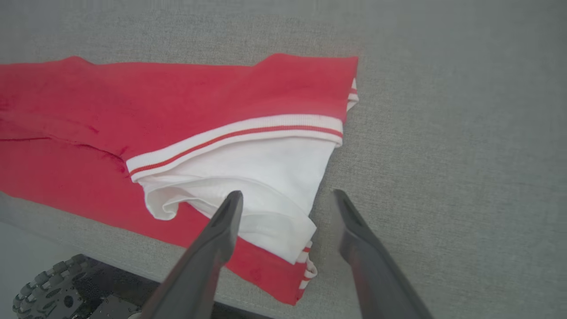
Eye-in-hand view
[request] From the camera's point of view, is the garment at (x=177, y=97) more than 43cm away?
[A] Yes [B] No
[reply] B
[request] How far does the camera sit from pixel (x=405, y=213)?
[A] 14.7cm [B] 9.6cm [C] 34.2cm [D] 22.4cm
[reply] A
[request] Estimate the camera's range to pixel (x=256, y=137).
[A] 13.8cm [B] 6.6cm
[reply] A
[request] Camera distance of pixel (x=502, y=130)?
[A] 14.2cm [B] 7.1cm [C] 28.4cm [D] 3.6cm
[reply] A
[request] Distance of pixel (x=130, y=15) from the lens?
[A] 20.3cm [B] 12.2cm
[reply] A
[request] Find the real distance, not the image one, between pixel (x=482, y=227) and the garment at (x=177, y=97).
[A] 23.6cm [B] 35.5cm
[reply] A
